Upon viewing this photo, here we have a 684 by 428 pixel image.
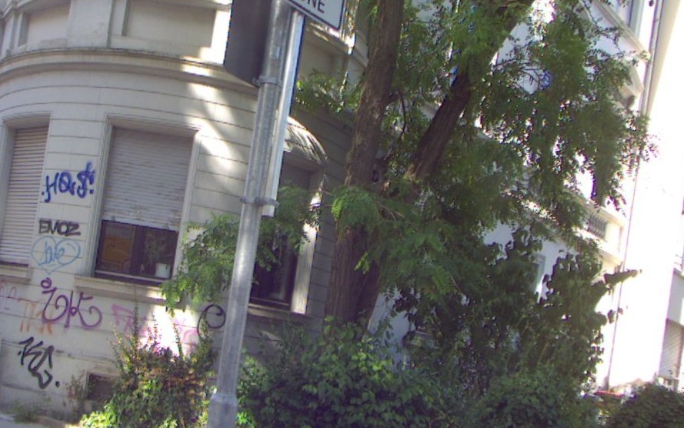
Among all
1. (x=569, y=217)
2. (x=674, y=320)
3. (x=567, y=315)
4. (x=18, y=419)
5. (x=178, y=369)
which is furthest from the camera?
(x=674, y=320)

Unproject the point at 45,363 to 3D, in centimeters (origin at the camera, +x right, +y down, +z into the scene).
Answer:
(-353, 168, 853)

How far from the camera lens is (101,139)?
29.4ft

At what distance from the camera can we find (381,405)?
23.3 feet

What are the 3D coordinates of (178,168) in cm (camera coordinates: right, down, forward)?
(-199, -55, 923)

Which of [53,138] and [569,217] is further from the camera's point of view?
[569,217]

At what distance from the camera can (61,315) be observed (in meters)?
8.66

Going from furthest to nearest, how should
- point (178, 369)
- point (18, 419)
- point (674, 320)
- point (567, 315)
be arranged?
point (674, 320) → point (567, 315) → point (18, 419) → point (178, 369)

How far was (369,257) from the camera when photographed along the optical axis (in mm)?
9150

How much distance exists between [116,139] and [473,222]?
176 inches

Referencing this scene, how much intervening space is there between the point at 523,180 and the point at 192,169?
12.0 ft

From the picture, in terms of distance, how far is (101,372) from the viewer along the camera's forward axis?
8.47m

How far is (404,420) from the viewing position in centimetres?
702

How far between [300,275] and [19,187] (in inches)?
154

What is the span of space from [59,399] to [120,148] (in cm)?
304

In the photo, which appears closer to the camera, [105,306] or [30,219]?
[105,306]

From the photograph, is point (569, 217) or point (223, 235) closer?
point (223, 235)

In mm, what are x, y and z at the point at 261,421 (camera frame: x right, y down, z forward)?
(-766, 1920, 7190)

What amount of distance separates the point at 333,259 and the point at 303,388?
1.81 metres

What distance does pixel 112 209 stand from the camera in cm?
903

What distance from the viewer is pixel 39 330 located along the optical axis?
8.68m

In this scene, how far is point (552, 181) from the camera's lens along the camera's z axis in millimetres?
8127

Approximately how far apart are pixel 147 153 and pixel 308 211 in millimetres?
2334
